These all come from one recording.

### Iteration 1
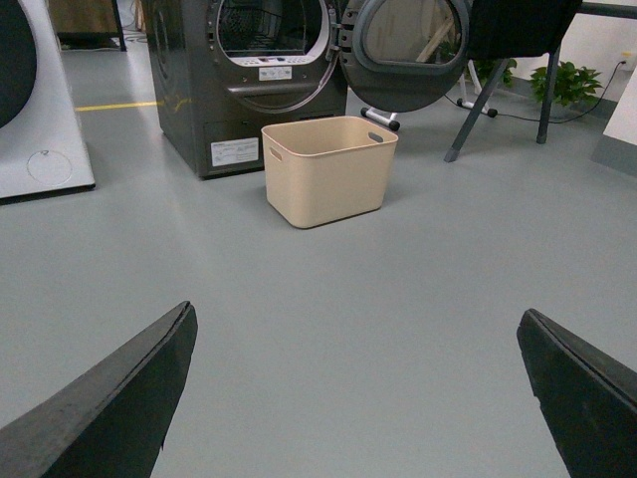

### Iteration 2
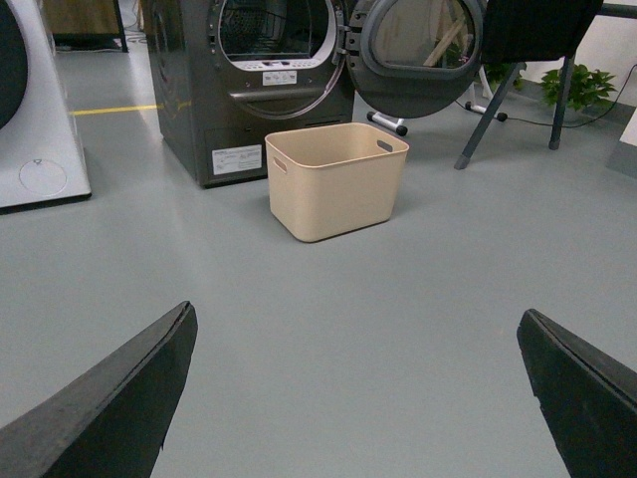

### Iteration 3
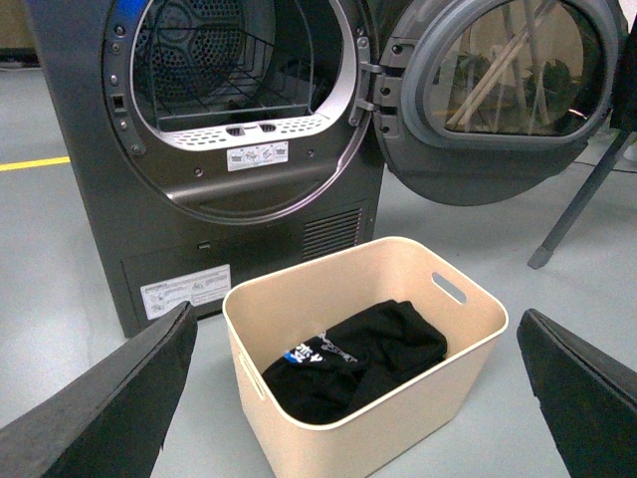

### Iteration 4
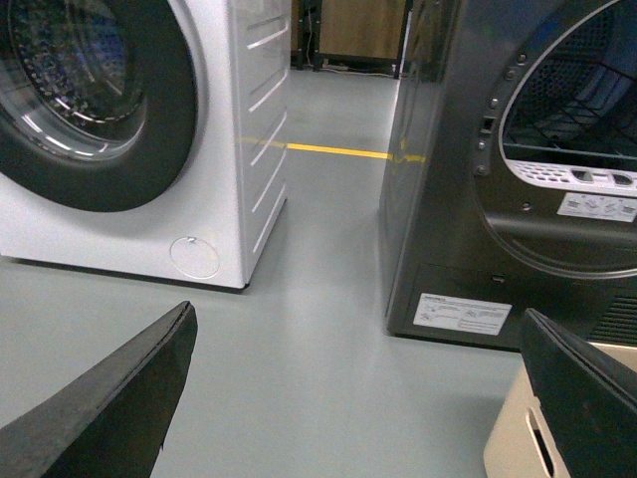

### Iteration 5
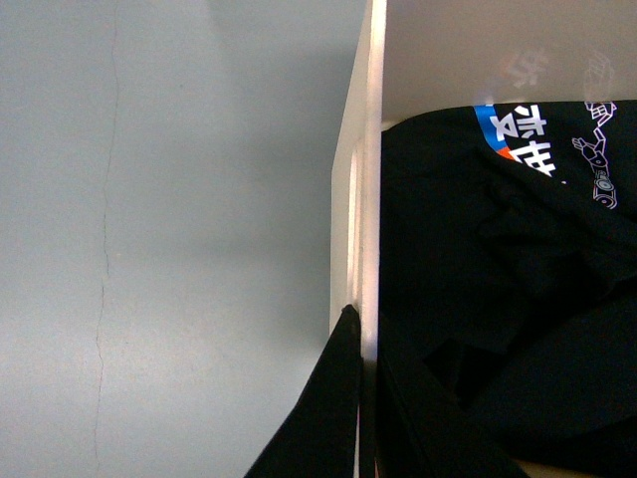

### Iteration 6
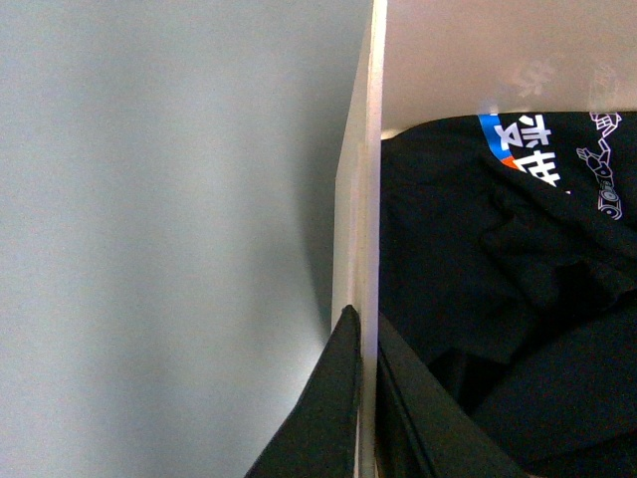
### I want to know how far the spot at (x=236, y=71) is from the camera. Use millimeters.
371 mm.

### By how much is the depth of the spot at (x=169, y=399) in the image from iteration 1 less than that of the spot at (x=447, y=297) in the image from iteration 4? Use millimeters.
636 mm.

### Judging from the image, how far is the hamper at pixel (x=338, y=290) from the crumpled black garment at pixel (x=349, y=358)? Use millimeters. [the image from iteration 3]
120 mm.

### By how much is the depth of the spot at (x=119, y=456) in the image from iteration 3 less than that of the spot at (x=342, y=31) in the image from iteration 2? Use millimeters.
1263 mm.

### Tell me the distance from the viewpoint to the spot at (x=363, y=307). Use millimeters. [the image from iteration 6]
87 mm.

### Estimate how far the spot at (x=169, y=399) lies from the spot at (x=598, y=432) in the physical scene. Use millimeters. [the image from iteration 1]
88 mm.

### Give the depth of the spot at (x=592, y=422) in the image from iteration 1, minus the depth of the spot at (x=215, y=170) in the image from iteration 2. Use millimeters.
-1302 mm.

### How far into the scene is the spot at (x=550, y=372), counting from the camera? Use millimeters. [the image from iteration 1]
87 mm.

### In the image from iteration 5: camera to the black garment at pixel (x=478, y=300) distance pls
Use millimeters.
271 mm.

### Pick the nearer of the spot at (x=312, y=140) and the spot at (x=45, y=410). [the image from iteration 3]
The spot at (x=45, y=410).

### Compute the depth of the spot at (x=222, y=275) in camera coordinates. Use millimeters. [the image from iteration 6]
347 mm.

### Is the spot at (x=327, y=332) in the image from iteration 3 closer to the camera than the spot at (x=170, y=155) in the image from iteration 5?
No.

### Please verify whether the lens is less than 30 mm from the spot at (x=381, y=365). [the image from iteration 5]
No.

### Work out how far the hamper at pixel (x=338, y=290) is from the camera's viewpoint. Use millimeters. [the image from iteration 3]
709 mm.

